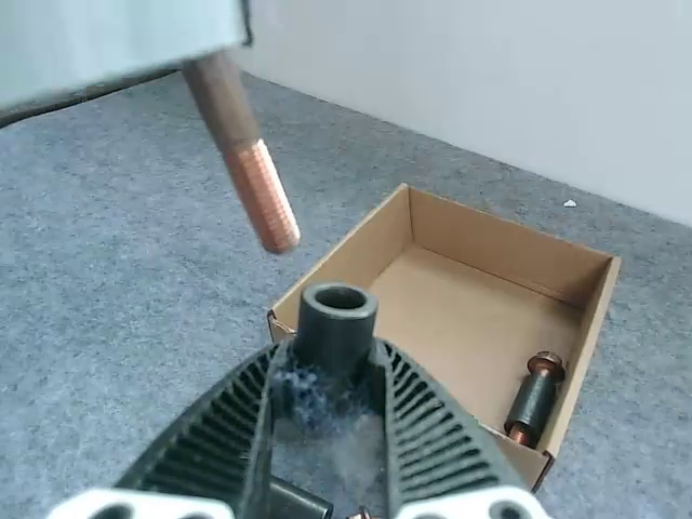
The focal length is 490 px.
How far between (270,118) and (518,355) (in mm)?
407

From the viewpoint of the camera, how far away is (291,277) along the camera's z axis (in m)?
0.363

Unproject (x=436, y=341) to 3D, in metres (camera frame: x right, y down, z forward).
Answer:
(0.050, 0.052, 0.314)

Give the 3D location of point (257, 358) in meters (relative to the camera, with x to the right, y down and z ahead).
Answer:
(-0.023, 0.023, 0.112)

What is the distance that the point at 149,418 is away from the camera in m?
0.272

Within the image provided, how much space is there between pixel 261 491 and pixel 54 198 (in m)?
0.454

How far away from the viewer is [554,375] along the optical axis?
0.276 meters

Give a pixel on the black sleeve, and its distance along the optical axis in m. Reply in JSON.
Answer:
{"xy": [336, 320], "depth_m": 0.105}

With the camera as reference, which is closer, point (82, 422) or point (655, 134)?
point (82, 422)

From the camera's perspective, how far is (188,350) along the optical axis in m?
0.309

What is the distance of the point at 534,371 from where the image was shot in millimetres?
279

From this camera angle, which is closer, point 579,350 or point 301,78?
point 579,350

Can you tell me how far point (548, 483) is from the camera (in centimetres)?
24.5

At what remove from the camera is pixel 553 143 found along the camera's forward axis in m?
0.451

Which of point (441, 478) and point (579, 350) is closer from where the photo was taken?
point (441, 478)

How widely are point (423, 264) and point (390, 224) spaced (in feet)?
0.145

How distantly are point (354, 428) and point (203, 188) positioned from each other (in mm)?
389

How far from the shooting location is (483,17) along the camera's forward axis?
1.428 feet
